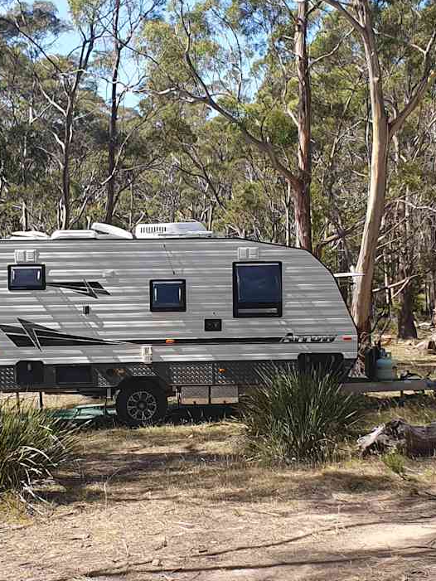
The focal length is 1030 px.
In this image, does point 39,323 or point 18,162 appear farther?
point 18,162

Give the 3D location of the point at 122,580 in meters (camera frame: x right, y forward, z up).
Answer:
(-0.62, 6.59, -1.88)

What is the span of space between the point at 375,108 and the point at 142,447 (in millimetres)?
9570

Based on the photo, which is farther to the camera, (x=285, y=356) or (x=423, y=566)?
(x=285, y=356)

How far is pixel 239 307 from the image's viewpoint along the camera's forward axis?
1492 centimetres

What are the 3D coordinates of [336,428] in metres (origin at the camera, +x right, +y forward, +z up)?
(1.32, 11.33, -1.54)

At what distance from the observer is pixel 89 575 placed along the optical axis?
674 centimetres

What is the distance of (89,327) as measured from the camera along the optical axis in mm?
14880

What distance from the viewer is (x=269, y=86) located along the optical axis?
99.3 ft

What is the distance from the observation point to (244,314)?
1494cm

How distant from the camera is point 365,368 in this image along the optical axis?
15.4 meters

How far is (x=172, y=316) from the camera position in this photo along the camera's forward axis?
14.9 m

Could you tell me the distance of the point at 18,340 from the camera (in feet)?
48.4

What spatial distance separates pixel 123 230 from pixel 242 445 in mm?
5167

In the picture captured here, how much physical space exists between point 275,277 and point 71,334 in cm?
306

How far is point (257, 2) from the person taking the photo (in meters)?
26.1

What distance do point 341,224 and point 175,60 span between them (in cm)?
1207

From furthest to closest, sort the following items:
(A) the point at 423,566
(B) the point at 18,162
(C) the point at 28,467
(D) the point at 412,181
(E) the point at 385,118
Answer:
1. (B) the point at 18,162
2. (D) the point at 412,181
3. (E) the point at 385,118
4. (C) the point at 28,467
5. (A) the point at 423,566

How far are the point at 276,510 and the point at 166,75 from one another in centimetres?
1798

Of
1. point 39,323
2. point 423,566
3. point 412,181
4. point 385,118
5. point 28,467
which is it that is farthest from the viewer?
point 412,181

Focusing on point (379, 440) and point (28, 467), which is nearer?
point (28, 467)

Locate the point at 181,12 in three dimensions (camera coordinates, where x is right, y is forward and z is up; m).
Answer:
(-0.86, 25.25, 6.71)

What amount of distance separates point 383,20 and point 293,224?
57.0 ft
